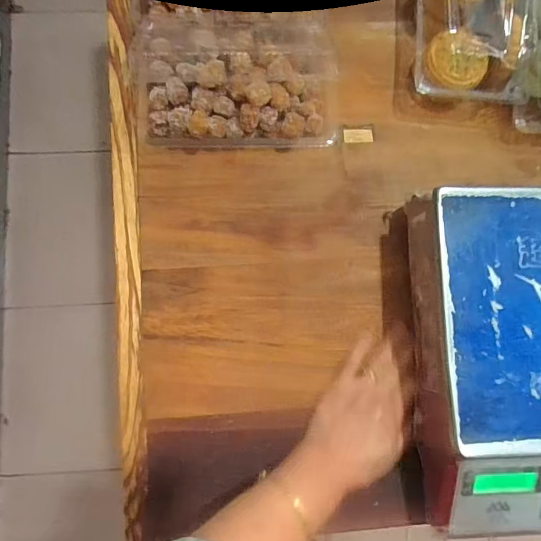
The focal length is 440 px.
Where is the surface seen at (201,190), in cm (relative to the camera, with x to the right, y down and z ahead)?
(-7.6, -8.8, 48.2)

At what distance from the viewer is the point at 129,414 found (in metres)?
0.460

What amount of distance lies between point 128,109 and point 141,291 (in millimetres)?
205

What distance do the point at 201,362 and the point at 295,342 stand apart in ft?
0.333

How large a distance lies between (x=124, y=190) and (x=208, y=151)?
102 mm

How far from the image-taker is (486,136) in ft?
1.673

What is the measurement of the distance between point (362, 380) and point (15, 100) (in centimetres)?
110.4

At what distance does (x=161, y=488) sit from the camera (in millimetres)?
457

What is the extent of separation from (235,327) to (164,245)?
0.118 meters

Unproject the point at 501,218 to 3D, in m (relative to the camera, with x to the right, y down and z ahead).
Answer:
(0.204, -0.046, 0.390)

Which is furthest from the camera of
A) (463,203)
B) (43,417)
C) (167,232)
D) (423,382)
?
(43,417)

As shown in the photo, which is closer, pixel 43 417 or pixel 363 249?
pixel 363 249

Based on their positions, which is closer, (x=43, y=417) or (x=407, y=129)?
(x=407, y=129)

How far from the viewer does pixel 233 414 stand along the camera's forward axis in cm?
46.5

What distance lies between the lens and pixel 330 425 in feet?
1.407

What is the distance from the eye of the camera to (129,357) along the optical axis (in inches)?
18.34

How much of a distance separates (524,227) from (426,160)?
0.149m

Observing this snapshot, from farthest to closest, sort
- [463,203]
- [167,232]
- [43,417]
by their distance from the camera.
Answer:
[43,417], [167,232], [463,203]

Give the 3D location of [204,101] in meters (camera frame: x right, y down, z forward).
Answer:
(-0.069, -0.176, 0.460)

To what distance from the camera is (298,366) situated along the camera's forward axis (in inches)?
18.48

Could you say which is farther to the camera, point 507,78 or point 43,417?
point 43,417

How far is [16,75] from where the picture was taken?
108.7 cm

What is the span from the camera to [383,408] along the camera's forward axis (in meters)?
0.436
